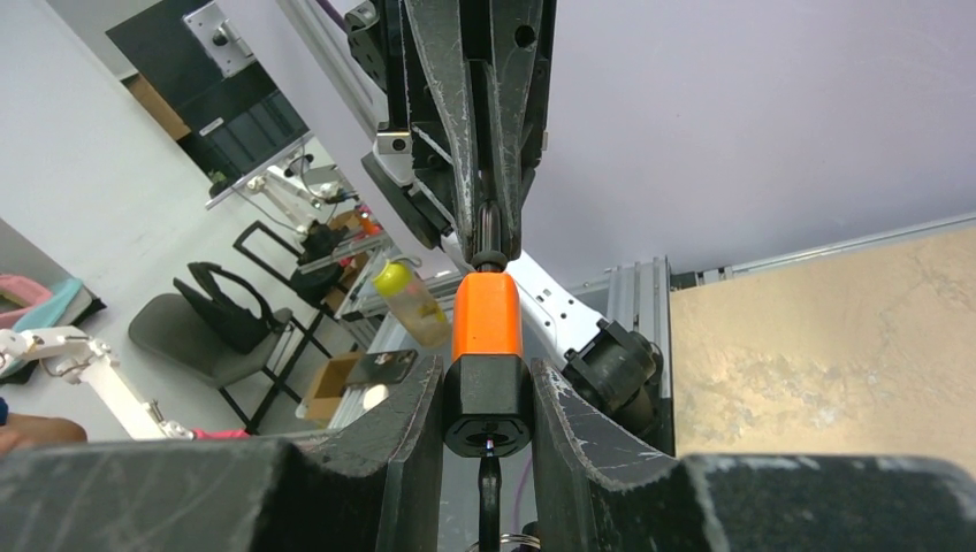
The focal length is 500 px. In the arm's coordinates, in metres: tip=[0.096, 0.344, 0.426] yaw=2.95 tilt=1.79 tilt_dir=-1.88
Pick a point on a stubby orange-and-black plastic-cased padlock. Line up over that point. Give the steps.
Stubby orange-and-black plastic-cased padlock: pixel (486, 380)
Going straight down, the gripper lands at: (490, 371)
Offset right in the image ≈ 0.007 m
Offset up in the image ≈ -0.021 m
Image right, in the arm's axes = (cos(yaw), sin(yaw)) = (cos(2.95), sin(2.95)) = (-0.982, 0.190)
Image up, in the arm's axes = (-sin(yaw), cos(yaw)) = (-0.190, -0.982)
Move = offset right * image right + offset up * image up = 0.007 * (-0.982, 0.190) + (-0.021) * (-0.190, -0.982) = (-0.003, 0.022) m
New position = tip + move = (0.096, 0.344) + (-0.003, 0.022) = (0.093, 0.366) m
Distance to move = sqrt((-0.003)^2 + 0.022^2) = 0.022 m
Lined up before the move (within 0.02 m)? 0.022 >= 0.02, so no
